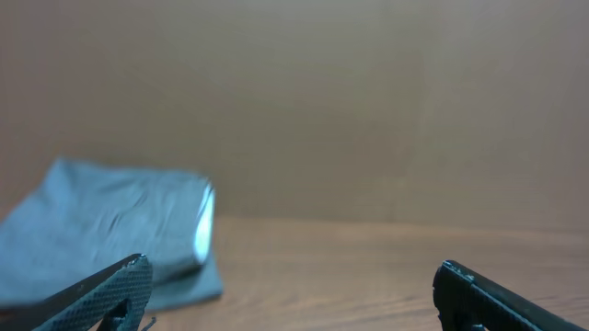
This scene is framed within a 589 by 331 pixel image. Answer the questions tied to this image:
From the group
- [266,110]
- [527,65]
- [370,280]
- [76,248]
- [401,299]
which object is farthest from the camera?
[527,65]

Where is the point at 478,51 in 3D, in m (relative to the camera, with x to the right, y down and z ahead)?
(0.374, -0.237, 0.607)

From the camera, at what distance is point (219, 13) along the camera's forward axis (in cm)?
50.5

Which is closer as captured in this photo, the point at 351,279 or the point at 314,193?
the point at 351,279

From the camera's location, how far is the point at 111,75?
0.51 meters

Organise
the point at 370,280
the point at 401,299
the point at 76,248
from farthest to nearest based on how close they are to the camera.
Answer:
the point at 370,280 → the point at 401,299 → the point at 76,248

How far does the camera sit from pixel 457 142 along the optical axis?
26.33 inches

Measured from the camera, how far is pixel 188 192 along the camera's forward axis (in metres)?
0.50

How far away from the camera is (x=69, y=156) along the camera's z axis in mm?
546

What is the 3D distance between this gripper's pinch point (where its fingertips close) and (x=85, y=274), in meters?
0.34

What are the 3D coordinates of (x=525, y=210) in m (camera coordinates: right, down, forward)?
(0.593, 0.113, 0.765)

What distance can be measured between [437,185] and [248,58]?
50.6cm

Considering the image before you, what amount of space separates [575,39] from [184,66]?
0.81 meters

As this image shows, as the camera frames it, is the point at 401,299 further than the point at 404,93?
No

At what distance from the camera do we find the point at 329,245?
1.865 feet

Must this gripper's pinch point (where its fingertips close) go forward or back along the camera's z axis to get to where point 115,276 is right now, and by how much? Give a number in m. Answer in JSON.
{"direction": "back", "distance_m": 0.018}

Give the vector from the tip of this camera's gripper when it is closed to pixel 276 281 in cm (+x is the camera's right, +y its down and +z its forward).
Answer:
(-2.8, 14.0, 35.3)

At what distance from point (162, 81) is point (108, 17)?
12.4 centimetres

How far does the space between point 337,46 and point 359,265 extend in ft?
1.31

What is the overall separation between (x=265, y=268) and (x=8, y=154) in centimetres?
50.4

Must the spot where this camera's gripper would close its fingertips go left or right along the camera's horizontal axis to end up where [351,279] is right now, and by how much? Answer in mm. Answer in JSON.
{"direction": "right", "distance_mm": 90}

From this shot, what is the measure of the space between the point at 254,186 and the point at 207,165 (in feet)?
0.34

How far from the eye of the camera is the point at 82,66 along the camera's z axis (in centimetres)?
49.9

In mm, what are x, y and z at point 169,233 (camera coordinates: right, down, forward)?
(-167, 90, 395)

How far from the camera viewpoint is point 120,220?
406mm

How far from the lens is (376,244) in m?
0.60

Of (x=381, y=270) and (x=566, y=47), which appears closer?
(x=381, y=270)
